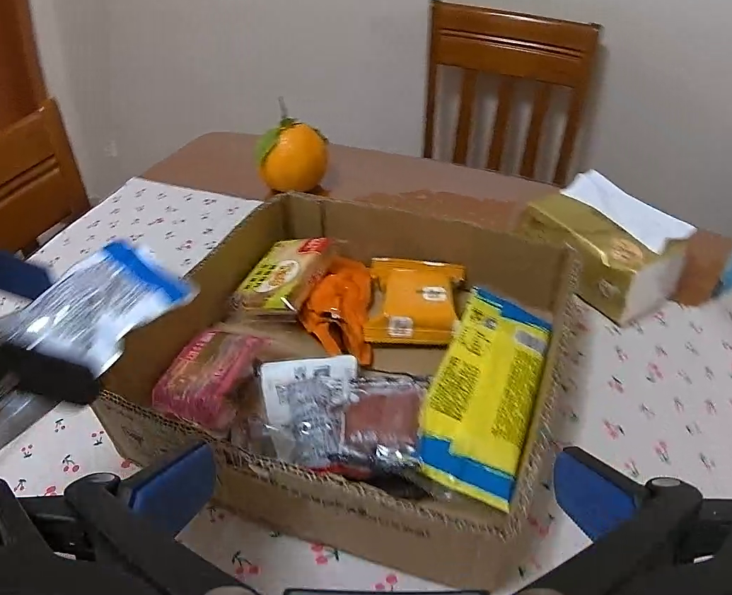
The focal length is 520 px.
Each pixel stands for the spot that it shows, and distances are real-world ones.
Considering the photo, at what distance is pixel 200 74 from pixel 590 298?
143.4 centimetres

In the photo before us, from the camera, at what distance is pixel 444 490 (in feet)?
0.89

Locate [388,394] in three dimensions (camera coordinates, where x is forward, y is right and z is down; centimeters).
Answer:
(30.3, 1.3, 5.6)

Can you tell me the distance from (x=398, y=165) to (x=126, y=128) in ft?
4.90

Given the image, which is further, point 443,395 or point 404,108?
point 404,108

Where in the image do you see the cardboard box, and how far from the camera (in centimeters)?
(362, 520), 22.9 centimeters

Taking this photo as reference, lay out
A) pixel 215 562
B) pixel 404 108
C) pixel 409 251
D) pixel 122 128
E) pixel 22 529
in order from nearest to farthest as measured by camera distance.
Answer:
pixel 22 529 < pixel 215 562 < pixel 409 251 < pixel 404 108 < pixel 122 128

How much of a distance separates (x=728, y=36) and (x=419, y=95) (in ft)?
2.54

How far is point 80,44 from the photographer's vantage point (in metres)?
1.57

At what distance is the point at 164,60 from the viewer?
148.2 centimetres

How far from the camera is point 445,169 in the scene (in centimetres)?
63.7

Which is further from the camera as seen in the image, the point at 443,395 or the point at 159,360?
the point at 159,360

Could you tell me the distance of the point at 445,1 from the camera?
42.66 inches

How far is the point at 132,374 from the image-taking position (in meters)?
0.31

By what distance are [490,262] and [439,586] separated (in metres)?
0.25

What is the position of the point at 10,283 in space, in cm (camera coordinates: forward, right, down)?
(19.2, -15.5, -0.8)

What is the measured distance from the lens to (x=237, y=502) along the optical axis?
0.28 metres

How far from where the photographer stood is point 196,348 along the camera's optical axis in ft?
1.13
